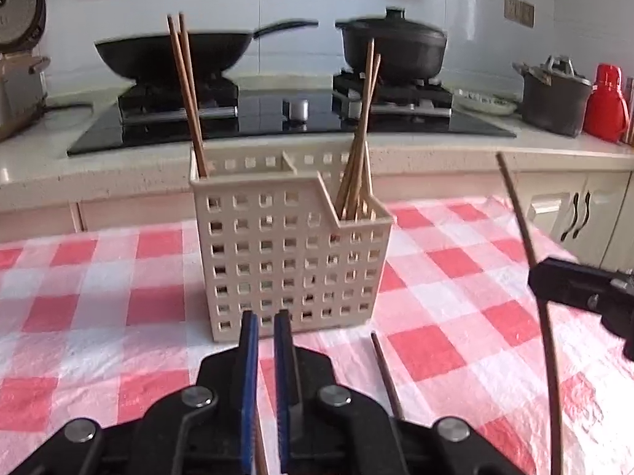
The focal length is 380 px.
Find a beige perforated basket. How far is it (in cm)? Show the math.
Position in the image: (276, 248)
Edges: (200, 244), (392, 219)
Size in pixels = √((392 − 200)² + (244 − 219)²) = 194 px
Actual size ≈ 14.2 cm
Depth = focal length × actual size ÷ size in pixels = 380 × 14.2 ÷ 194 = 27.8 cm
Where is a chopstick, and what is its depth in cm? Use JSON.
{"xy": [180, 40], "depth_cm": 25.9}
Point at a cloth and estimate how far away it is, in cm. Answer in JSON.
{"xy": [51, 331], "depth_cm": 31.1}
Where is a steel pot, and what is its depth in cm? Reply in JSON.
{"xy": [413, 49], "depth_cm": 64.3}
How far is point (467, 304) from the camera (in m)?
0.346
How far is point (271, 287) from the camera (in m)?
0.288
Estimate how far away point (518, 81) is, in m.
1.153
